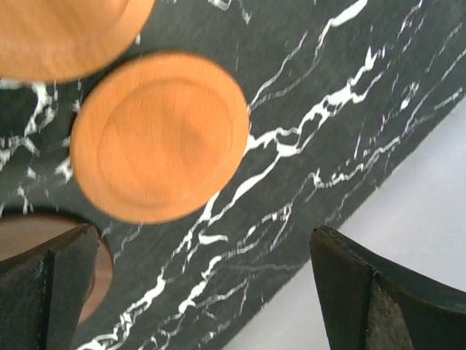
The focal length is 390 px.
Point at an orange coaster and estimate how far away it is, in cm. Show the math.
Pixel: (161, 125)
Edge pixels: (89, 199), (229, 75)
Span in pixels = sqrt((229 - 89)**2 + (199 - 75)**2) = 187 px
Real span ~ 8.8 cm
Depth = focal length * real span / span in pixels = 390 * 8.8 / 187 = 18.4 cm
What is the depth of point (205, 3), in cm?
16.4
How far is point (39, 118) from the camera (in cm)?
15.8
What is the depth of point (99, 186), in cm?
18.1
